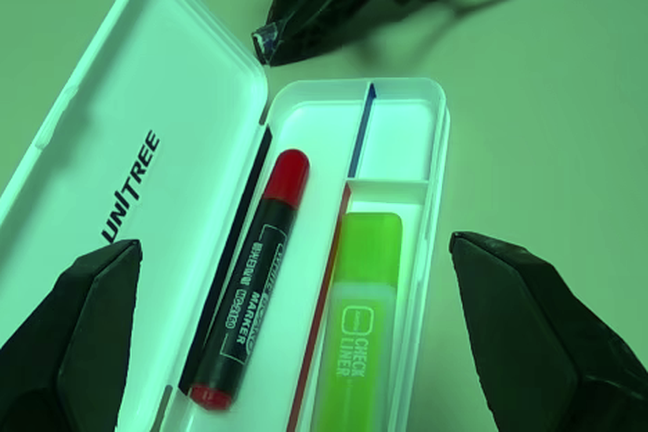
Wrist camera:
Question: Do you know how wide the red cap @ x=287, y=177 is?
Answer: 0.016m

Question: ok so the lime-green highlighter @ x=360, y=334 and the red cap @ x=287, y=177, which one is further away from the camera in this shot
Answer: the red cap

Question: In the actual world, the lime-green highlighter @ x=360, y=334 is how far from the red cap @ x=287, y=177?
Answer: 0.084m

